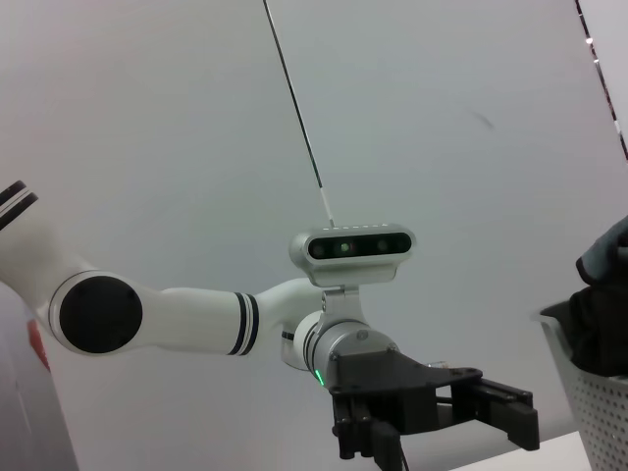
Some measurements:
### As seen in the photo, which lies farther from the camera: the point at (166,306) or the point at (160,404)? Reply in plain English.
The point at (160,404) is further away.

